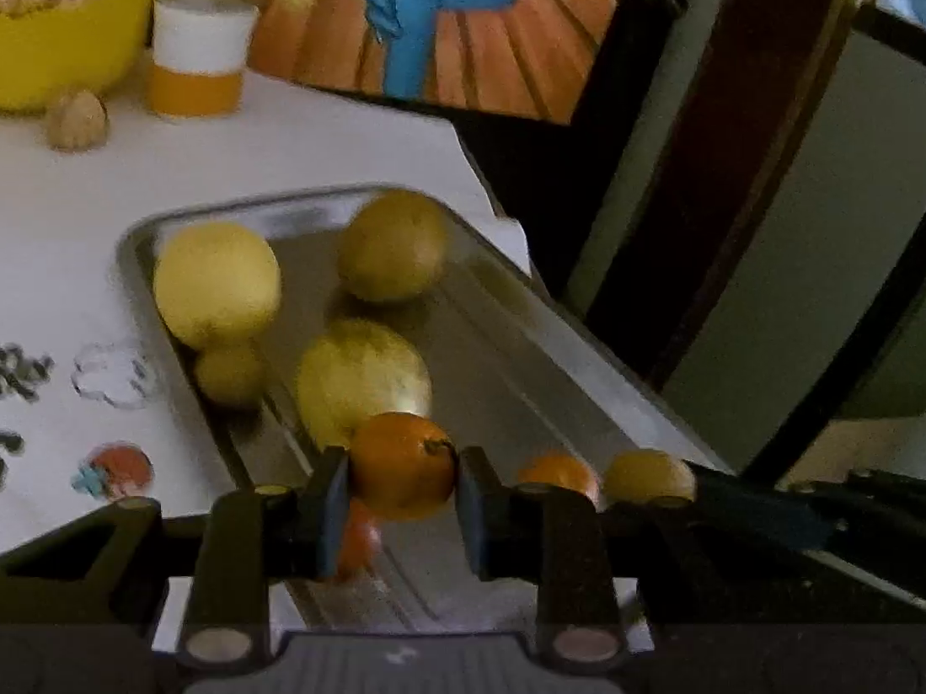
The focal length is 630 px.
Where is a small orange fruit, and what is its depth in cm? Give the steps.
Location: (398, 451)
Edge pixels: (402, 412), (402, 519)
Span in pixels = 519 - 412 = 107 px
True span ~ 2.6 cm
Distance = focal length * true span / span in pixels = 630 * 2.6 / 107 = 15.3 cm
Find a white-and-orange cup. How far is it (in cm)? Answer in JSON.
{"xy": [202, 18], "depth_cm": 40.4}
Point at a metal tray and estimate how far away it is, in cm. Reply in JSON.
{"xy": [521, 380], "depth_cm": 29.8}
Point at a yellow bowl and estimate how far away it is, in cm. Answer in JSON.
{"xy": [10, 64], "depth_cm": 35.7}
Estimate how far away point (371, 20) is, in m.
0.809
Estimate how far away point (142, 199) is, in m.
0.358
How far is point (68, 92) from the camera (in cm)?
36.7
